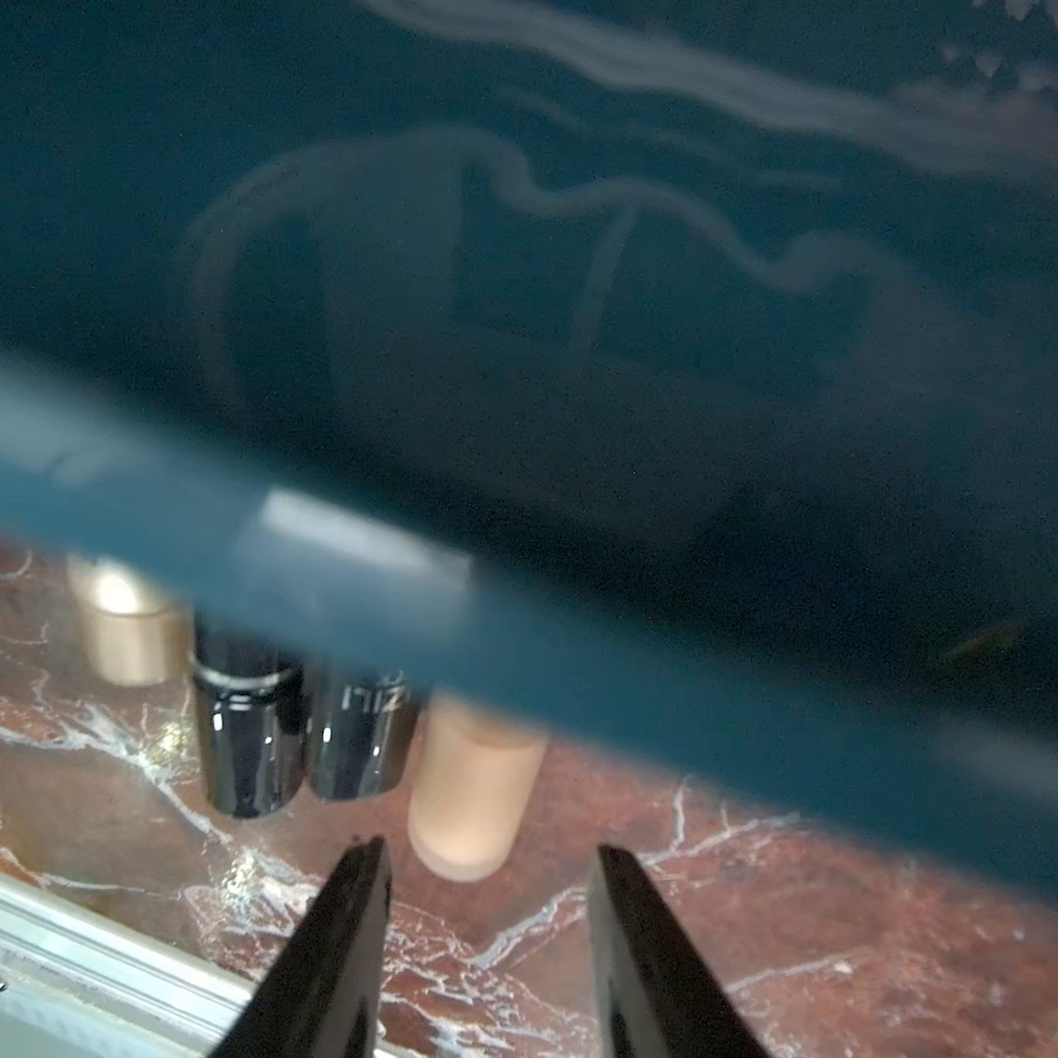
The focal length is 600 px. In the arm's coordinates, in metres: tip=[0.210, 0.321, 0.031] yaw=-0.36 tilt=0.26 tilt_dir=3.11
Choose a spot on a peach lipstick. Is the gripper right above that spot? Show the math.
Peach lipstick: pixel (473, 796)
Going straight down, the gripper lands at: (500, 829)
Gap right in the image: about -0.005 m
Gap up in the image: about 0.007 m
Image right, in the arm's axes = (cos(yaw), sin(yaw)) = (cos(-0.36), sin(-0.36)) = (0.936, -0.352)
Image up, in the arm's axes = (-sin(yaw), cos(yaw)) = (0.352, 0.936)
Move = gap right * image right + gap up * image up = -0.005 * (0.936, -0.352) + 0.007 * (0.352, 0.936) = (-0.002, 0.008) m
Target = tip + move = (0.210, 0.321) + (-0.002, 0.008) = (0.208, 0.329) m
Distance to move = sqrt((-0.002)^2 + 0.008^2) = 0.008 m
Lined up (within 0.02 m)? 0.008 < 0.02, so yes
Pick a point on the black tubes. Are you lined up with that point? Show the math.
Black tubes: pixel (299, 733)
Going straight down, the gripper lands at: (500, 829)
Gap right in the image: about -0.036 m
Gap up in the image: about 0.009 m
Image right, in the arm's axes = (cos(yaw), sin(yaw)) = (cos(-0.36), sin(-0.36)) = (0.936, -0.352)
Image up, in the arm's axes = (-sin(yaw), cos(yaw)) = (0.352, 0.936)
Move = gap right * image right + gap up * image up = -0.036 * (0.936, -0.352) + 0.009 * (0.352, 0.936) = (-0.031, 0.021) m
Target = tip + move = (0.210, 0.321) + (-0.031, 0.021) = (0.179, 0.342) m
Distance to move = sqrt((-0.031)^2 + 0.021^2) = 0.037 m
Lined up (within 0.02 m)? 0.037 >= 0.02, so no
